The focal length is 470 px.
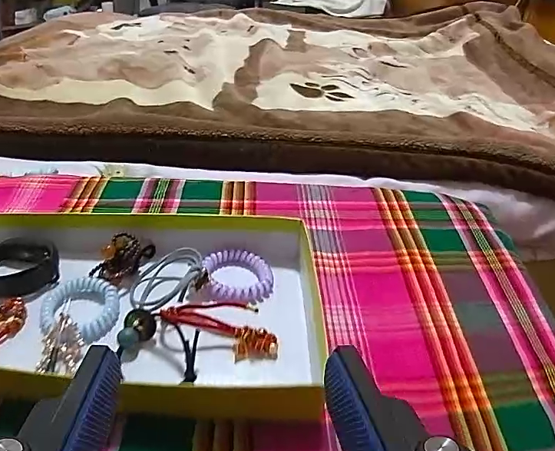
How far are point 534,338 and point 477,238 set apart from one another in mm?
118

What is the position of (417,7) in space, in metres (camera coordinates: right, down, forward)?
(0.716, -1.065, 2.084)

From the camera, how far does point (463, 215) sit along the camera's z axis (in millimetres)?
421

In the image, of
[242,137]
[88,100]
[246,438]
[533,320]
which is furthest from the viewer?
[88,100]

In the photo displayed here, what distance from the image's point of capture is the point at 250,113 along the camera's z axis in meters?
0.74

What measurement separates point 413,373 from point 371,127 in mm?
516

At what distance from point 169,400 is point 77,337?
0.262 feet

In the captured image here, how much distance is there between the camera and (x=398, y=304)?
12.58 inches

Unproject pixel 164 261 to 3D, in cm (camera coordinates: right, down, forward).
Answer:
(-8.3, 2.6, 34.0)

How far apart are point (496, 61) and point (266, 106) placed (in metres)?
0.89

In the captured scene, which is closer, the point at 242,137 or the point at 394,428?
the point at 394,428

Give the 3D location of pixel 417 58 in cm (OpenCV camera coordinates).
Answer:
(43.0, -49.8, 132.2)

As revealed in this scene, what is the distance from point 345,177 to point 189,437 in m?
0.41

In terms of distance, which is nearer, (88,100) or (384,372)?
(384,372)

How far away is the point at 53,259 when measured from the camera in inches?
12.18

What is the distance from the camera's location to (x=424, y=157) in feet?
1.87

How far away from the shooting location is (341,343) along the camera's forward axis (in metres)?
0.29

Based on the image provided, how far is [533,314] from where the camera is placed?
12.37 inches

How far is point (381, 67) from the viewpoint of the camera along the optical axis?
3.848 feet

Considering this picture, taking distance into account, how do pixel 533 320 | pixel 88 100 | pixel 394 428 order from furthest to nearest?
pixel 88 100, pixel 533 320, pixel 394 428

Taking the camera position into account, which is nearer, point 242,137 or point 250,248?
point 250,248

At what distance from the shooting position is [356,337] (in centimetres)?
29.2

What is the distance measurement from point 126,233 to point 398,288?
0.20 m
